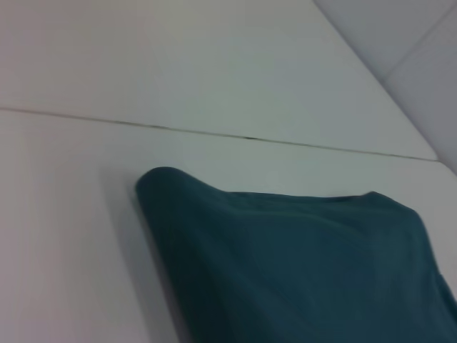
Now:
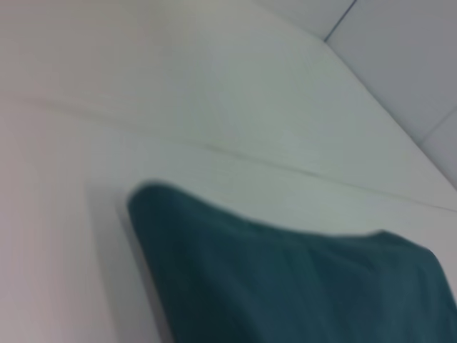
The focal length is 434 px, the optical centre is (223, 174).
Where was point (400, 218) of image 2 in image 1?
[354, 177]
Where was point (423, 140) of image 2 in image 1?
[387, 77]
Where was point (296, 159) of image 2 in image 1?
[236, 123]
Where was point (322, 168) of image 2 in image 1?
[267, 129]
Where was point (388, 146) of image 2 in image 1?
[348, 90]
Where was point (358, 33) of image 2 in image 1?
out of view
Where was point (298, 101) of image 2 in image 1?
[245, 46]
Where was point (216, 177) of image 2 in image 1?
[126, 164]
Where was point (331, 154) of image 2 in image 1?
[280, 110]
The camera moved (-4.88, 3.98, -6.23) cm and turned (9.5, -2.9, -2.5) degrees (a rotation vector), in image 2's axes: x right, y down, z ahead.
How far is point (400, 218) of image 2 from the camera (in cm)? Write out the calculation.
Match in image 1: (354, 177)
Lens distortion: small
Without the rotation = (354, 177) rotated by (-9.5, 2.9, 2.5) degrees = (379, 257)
Shift in y = 257 - 218 = 39 px
Pixels from centre = 257 - 174 = 83 px
Depth = (focal length * move down - pixels from centre * move ahead) / shift = (434 * 3.98 - 83 * (-6.23)) / 39 = (1727.32 - (-517.09)) / 39 = 2244.41 / 39 = 57.5 cm
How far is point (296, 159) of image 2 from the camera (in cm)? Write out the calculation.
Match in image 1: (236, 123)
Lens distortion: small
Without the rotation = (236, 123) rotated by (-9.5, 2.9, 2.5) degrees = (259, 196)
Shift in x = 259 - 296 = -37 px
Pixels from centre = 259 - 223 = 36 px
Depth = (focal length * move right - pixels from centre * move ahead) / shift = (434 * (-4.88) - 36 * (-6.23)) / (-37) = (-2117.92 - (-224.28)) / (-37) = -1893.64 / (-37) = 51.2 cm
